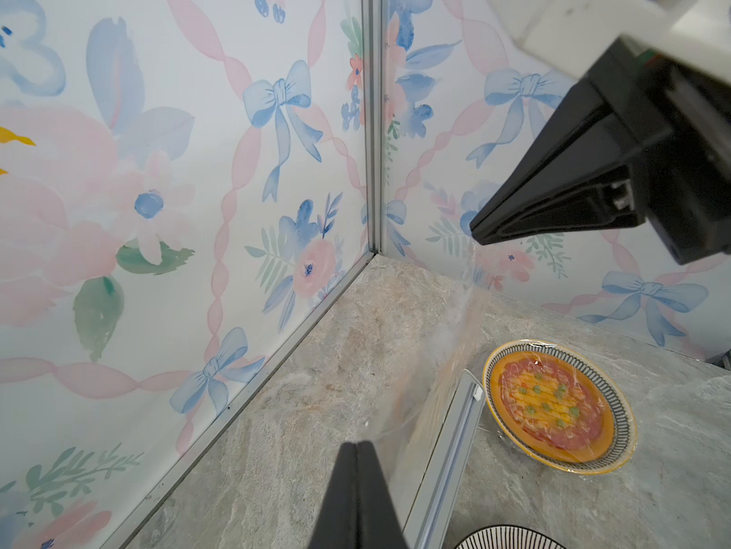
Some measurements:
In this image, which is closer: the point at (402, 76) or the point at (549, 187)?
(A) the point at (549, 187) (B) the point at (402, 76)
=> A
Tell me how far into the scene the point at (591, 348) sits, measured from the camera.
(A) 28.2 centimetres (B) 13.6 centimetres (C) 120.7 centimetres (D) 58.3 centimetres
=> D
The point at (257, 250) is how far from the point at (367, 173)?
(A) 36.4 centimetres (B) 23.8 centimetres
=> A
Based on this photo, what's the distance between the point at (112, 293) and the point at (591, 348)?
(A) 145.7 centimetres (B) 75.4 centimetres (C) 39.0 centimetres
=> B
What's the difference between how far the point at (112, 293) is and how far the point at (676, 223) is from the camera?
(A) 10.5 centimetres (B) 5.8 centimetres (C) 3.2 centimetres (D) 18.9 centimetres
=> D
